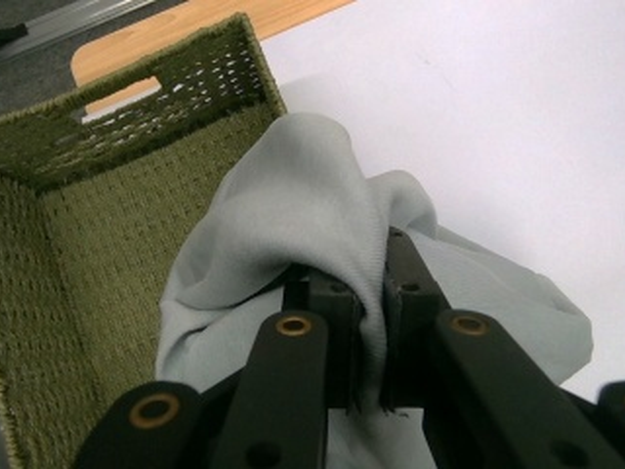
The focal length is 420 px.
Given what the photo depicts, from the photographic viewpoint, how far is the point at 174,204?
0.409m

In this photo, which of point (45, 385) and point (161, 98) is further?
point (161, 98)

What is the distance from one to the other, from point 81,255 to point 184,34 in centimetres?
26.4

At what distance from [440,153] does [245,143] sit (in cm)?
19.3

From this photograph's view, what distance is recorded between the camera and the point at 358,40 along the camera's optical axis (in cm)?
44.2

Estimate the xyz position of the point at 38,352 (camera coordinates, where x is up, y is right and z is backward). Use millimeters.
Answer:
(-93, -215, -327)

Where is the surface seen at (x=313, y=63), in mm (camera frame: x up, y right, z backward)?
(178, 1, -439)

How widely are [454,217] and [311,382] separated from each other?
1.228 feet

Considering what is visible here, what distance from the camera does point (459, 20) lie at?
17.41 inches

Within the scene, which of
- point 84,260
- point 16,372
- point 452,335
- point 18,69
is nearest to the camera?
point 452,335

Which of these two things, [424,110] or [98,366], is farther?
[424,110]

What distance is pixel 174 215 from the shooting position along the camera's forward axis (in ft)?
1.335

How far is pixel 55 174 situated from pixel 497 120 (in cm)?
43.6

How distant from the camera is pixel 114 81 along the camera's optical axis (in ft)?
1.070

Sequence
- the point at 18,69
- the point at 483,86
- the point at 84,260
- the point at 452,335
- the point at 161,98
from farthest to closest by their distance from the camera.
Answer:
the point at 18,69, the point at 483,86, the point at 84,260, the point at 161,98, the point at 452,335

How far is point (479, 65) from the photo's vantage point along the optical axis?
0.433 meters

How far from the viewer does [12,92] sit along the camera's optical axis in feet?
3.724

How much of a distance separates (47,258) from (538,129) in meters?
0.490

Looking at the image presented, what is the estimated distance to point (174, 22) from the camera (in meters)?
0.471

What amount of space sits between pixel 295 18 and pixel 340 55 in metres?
0.067

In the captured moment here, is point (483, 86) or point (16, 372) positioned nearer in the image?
point (16, 372)

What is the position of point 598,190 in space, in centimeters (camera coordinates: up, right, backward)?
(4.3, 27.6, -40.8)

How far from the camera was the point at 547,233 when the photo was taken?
402 millimetres
